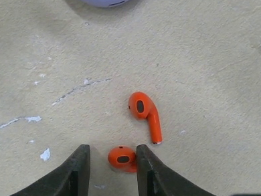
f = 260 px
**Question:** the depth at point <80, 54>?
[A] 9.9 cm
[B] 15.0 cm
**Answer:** B

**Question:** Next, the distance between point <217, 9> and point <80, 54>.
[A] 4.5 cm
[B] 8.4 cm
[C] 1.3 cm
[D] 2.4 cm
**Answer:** B

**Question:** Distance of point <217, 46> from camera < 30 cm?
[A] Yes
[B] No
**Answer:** A

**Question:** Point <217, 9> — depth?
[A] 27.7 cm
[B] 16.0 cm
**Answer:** B

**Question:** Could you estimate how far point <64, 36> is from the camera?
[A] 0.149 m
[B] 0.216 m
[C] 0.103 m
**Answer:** A

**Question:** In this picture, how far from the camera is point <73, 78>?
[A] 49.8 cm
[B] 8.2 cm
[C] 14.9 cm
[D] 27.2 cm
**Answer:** C

